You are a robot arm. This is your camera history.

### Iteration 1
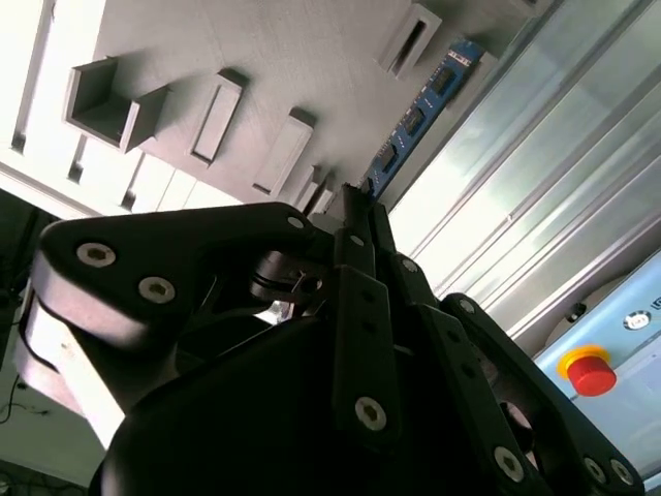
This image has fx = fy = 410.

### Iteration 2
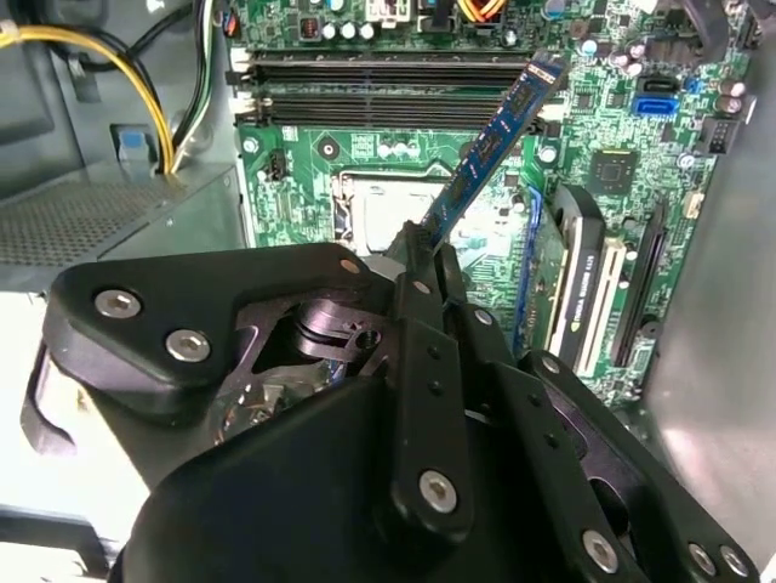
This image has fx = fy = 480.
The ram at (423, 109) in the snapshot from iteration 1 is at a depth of 15.8 centimeters.
